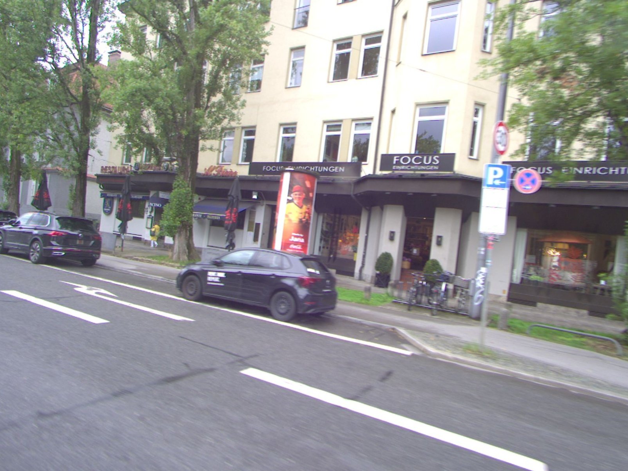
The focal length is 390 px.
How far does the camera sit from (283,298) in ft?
26.7

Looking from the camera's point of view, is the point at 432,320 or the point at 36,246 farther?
the point at 36,246

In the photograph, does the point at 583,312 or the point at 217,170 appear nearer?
the point at 583,312

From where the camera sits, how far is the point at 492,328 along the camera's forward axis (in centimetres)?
976

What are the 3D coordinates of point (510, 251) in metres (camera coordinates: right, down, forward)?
(8.02, 0.62, 15.70)

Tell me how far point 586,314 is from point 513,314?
15.0 ft

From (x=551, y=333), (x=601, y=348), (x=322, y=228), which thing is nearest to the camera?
(x=601, y=348)

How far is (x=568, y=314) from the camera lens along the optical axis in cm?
1444

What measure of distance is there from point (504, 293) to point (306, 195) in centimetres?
898

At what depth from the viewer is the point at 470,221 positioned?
52.7 feet

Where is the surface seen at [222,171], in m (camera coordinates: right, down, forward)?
(-5.50, -3.66, 23.43)

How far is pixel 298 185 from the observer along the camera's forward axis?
14256mm

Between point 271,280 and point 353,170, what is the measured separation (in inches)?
450

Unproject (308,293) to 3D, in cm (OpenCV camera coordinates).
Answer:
(-12, 115, 800)

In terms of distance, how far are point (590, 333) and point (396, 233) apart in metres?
8.13

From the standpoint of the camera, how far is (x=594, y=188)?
1328 centimetres

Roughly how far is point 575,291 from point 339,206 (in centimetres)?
1143

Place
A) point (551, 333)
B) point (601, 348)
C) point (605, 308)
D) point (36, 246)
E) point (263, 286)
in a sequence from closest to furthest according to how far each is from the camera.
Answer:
point (263, 286) → point (601, 348) → point (551, 333) → point (36, 246) → point (605, 308)

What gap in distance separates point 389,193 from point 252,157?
49.5 feet

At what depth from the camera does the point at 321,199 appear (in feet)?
67.0

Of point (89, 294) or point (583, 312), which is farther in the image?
point (583, 312)

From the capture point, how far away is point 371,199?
18.4m

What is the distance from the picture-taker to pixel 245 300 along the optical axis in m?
8.49
